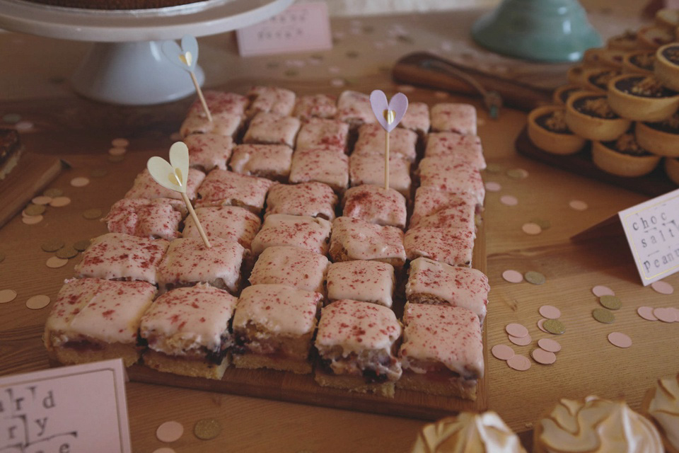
Q: In terms of distance from the camera, does the spot at [510, 209] exceed the wooden serving board located at [331, 396]? Yes or no?
A: Yes
Q: In terms of distance from the camera, does the mini tart located at [622, 158] exceed the lilac heart topper located at [388, 109]? Yes or no?
A: Yes
Q: In terms of distance from the camera, does the spot at [80, 380] exceed the cream heart topper located at [171, 168]? Yes or no?
A: No
Q: how far is it the cream heart topper located at [171, 168] to the lilac heart topper located at [388, 109]
(in cm) Digits only.
A: 14.7
